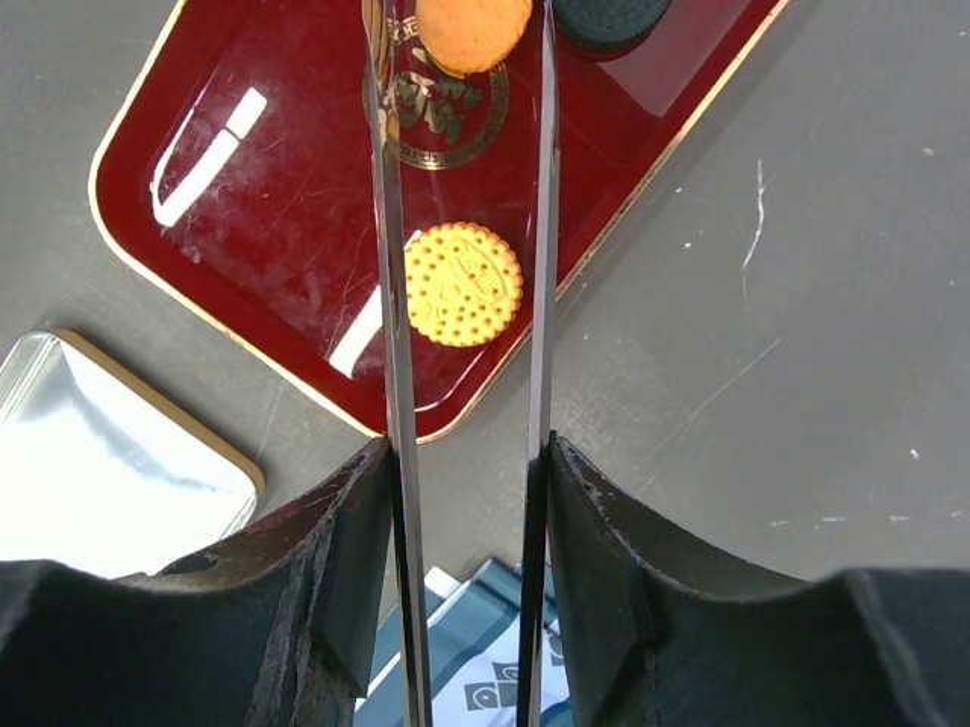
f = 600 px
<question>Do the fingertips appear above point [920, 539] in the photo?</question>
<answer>Yes.</answer>
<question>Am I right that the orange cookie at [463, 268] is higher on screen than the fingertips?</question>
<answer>Yes.</answer>
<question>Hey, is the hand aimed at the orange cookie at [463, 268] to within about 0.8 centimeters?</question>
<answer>No.</answer>
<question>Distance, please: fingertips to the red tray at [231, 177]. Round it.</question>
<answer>16 centimeters.</answer>
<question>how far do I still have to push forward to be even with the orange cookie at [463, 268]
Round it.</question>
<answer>9 centimeters.</answer>
